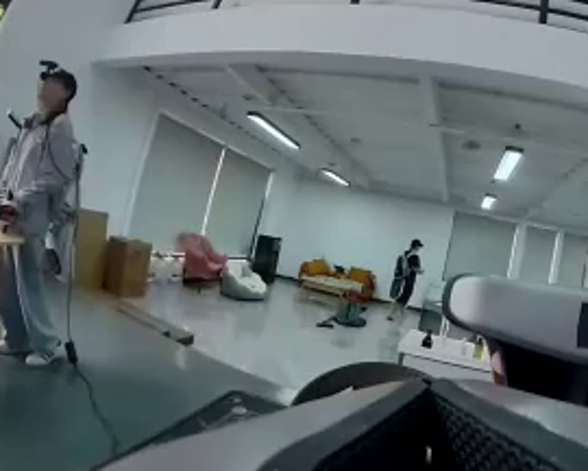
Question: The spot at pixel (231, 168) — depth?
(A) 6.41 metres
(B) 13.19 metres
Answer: (A)

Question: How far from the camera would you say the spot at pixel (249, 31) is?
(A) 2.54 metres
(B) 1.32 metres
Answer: (A)

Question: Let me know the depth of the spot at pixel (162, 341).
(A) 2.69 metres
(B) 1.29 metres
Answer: (A)

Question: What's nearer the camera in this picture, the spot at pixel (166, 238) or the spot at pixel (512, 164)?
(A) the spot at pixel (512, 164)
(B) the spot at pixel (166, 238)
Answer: (A)

